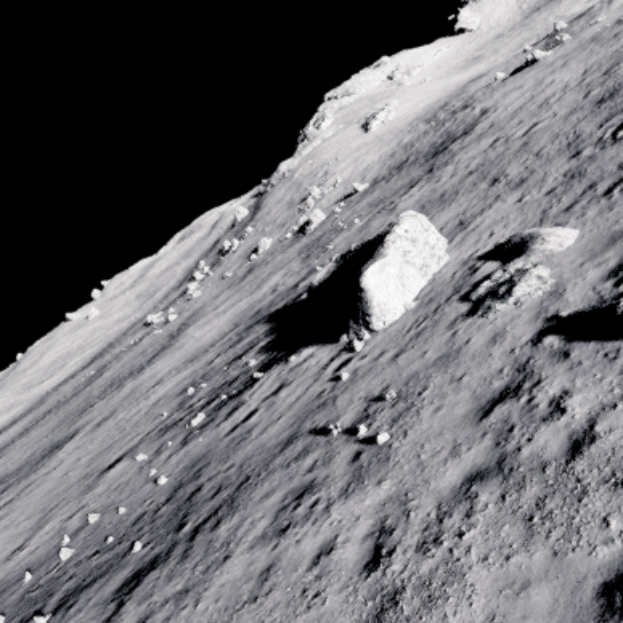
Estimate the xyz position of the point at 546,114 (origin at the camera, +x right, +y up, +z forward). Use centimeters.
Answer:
(1311, 1110, 3061)

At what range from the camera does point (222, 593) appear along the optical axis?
8.70 metres

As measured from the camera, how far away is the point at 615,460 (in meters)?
6.82

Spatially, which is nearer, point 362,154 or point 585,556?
point 585,556

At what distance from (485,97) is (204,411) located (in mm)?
53999

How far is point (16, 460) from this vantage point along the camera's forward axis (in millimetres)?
34764

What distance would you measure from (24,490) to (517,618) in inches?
1032

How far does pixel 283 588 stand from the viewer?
798 centimetres

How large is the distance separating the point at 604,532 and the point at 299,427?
7.75m

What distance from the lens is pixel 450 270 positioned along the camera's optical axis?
17165mm

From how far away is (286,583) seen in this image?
26.4ft

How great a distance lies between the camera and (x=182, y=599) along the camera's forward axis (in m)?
9.18

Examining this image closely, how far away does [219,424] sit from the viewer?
1673cm

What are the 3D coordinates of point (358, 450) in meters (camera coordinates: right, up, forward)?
(0.89, -2.78, 10.35)

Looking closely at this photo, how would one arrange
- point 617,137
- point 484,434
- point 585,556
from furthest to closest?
point 617,137, point 484,434, point 585,556

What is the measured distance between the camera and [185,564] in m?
10.2

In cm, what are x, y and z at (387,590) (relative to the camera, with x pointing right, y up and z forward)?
(97, -368, 688)

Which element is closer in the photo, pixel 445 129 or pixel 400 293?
pixel 400 293

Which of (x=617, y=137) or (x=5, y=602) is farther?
(x=617, y=137)

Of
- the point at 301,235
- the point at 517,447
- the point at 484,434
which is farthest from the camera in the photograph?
the point at 301,235

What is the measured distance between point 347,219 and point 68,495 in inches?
1219

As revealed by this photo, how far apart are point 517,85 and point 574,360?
50.4 metres

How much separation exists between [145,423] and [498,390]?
58.2ft
